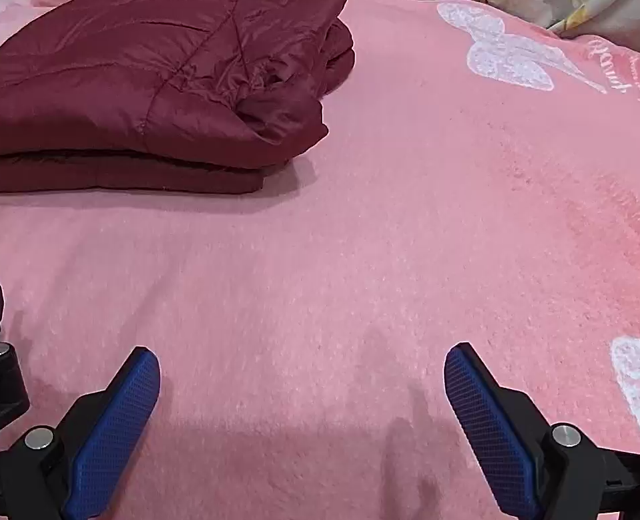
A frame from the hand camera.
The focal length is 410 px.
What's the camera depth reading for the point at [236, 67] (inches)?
approx. 8.6 inches
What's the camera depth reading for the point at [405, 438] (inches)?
approx. 5.1 inches
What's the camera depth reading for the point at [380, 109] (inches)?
approx. 11.8 inches
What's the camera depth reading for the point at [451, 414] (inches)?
approx. 5.3 inches
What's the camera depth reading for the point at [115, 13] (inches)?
approx. 9.0 inches
